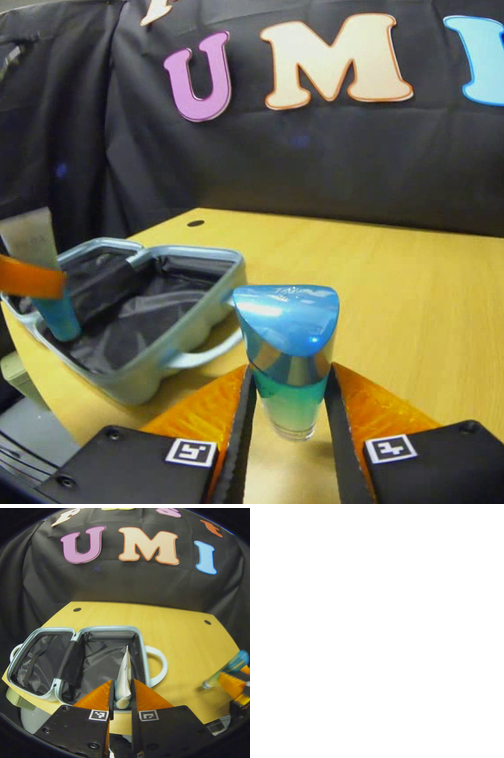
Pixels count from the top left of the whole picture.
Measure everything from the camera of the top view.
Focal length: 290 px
Question: I'd like the distance from the camera to point (279, 336).
Answer: 98 mm

Question: Could you tell me how far apart the blue-capped bottle seen at (286, 351) and the wooden table seen at (431, 315) really are?
Answer: 366 mm

Question: Which one is closer to the lens, the wooden table seen at (431, 315) or the blue-capped bottle seen at (286, 351), in this image?
Answer: the blue-capped bottle

Question: Camera-to-point (438, 375) range?
Answer: 254 mm

Question: How far is point (86, 316) to point (451, 388)?
Answer: 534 mm

Question: Work out how far point (374, 183) is from the camera's viewpoint.
Answer: 639 mm

Question: How far from the camera would you say point (86, 316) is?
Answer: 407 mm

